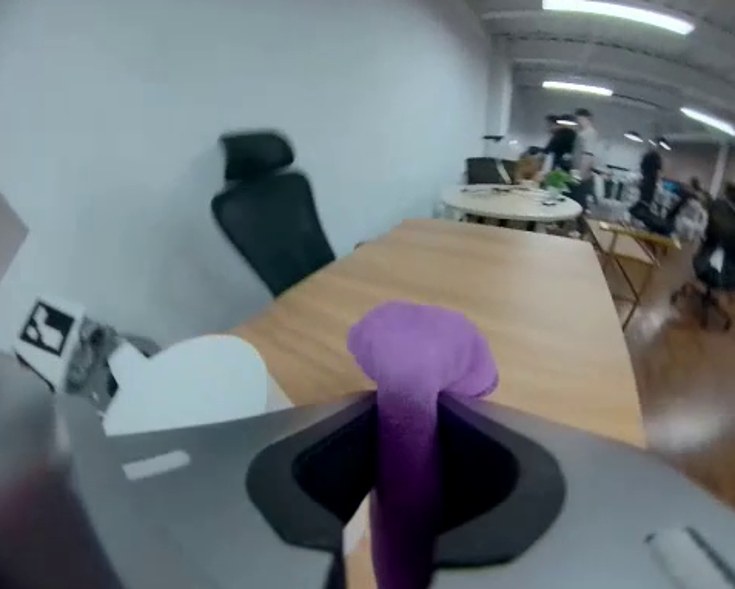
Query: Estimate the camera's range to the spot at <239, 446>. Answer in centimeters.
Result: 5.8 cm
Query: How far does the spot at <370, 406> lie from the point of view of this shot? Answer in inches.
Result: 3.6 in
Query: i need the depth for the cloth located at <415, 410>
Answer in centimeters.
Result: 8.6 cm
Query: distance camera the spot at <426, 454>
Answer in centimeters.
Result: 8.2 cm
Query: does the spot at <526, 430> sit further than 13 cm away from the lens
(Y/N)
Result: N
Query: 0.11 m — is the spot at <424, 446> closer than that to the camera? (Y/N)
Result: Y
